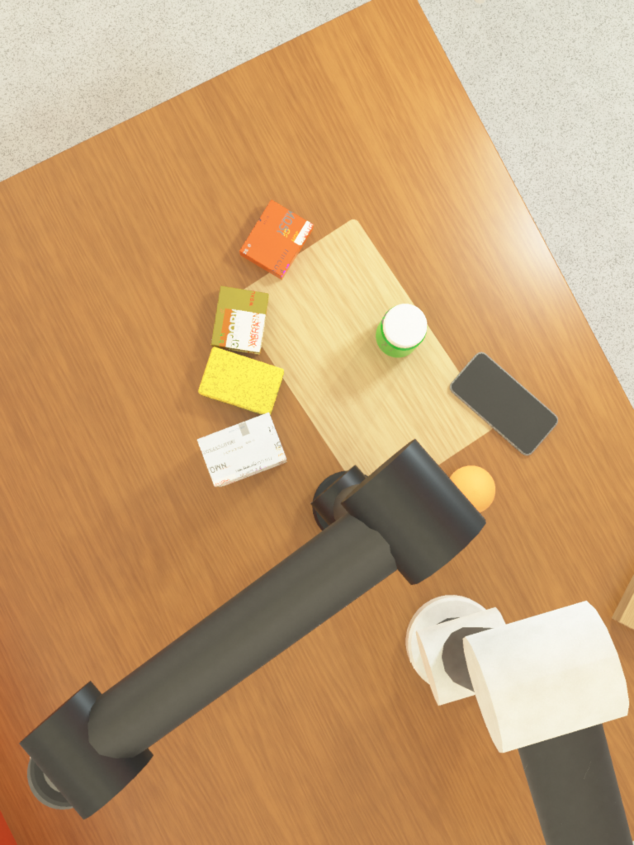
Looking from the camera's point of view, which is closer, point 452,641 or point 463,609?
point 452,641

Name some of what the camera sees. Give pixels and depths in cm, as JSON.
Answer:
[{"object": "phone", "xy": [503, 403], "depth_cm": 148.5}, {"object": "box", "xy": [276, 239], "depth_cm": 147.0}]

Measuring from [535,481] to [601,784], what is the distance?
0.65 metres

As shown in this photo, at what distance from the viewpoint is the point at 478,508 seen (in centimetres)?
143.0

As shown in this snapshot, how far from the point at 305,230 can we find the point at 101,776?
2.796 feet

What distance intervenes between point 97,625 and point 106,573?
0.07 m

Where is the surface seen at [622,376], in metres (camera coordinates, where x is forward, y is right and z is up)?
(2.278, 0.665, 0.100)

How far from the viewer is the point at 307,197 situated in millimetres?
1503

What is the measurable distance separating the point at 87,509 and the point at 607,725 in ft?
2.59

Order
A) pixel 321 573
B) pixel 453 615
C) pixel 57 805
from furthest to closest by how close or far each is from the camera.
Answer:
pixel 453 615
pixel 57 805
pixel 321 573

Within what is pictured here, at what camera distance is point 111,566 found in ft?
4.80

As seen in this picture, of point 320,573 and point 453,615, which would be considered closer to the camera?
point 320,573

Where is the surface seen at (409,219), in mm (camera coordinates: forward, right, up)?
(1505, 133, 291)

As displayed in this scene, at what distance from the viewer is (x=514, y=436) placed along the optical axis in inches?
58.36

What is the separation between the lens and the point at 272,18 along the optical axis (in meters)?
2.30

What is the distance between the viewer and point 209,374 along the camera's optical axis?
1450 mm

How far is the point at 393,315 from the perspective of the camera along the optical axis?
1390 millimetres

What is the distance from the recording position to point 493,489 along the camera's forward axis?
1432 mm
